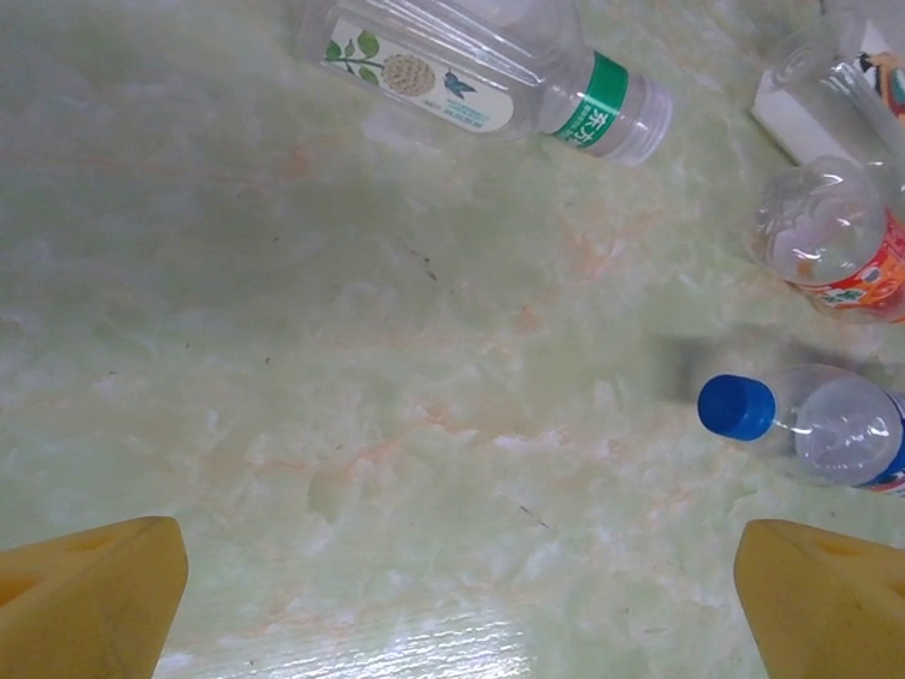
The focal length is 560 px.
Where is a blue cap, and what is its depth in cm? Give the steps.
Pixel: (737, 406)
Opposite edges: (729, 437), (744, 378)
Span in the image = √((744 − 729)² + (437 − 378)²) = 61 px
Actual span ≈ 2.9 cm
Depth = focal length × actual span / span in the image = 560 × 2.9 / 61 = 26.6 cm
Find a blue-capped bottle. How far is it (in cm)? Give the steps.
Pixel: (822, 423)
Opposite edges: (797, 477), (812, 365)
Span in the image = √((812 − 797)² + (477 − 365)²) = 113 px
Actual span ≈ 5.9 cm
Depth = focal length × actual span / span in the image = 560 × 5.9 / 113 = 29.2 cm
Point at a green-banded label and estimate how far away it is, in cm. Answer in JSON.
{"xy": [591, 119], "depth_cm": 24.0}
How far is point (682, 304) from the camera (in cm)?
30.4
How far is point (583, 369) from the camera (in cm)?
27.1
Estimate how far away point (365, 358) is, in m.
0.227
